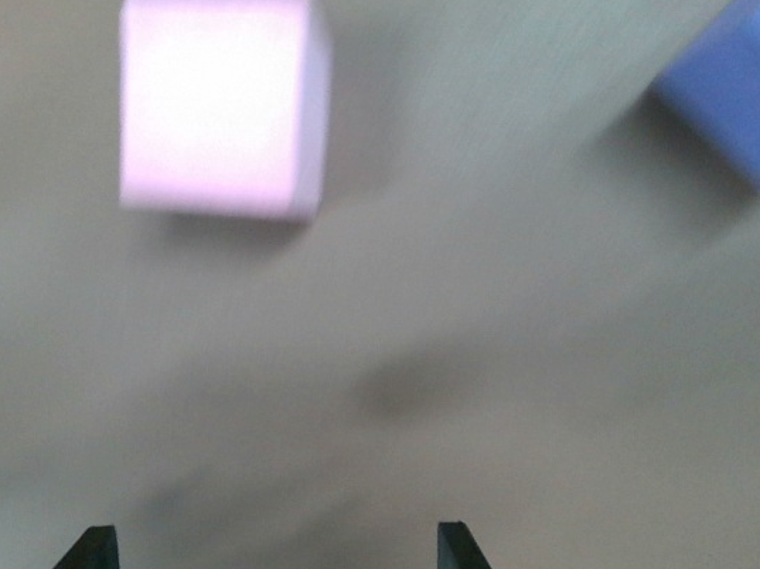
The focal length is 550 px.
- Side offset from my fingertips to the pink block at pixel (x=225, y=68)? Give it in inches.
- left: 0.6 in
- What advance is still needed to bring the fingertips level with the pink block at pixel (x=225, y=68)? Give it in inches.
- 0.7 in
- Estimate depth: the purple block at pixel (x=714, y=85).
a. 2.8 in
b. 6.8 in
c. 10.6 in
d. 4.3 in
- b.
- What left-right and up-down translation of the end effector aligns it with the purple block at pixel (x=714, y=85), leaving depth alone?
a. left: 5.4 in and down: 5.4 in
b. right: 5.4 in and down: 5.4 in
c. right: 5.4 in and up: 5.4 in
d. left: 5.4 in and up: 5.4 in
- c.
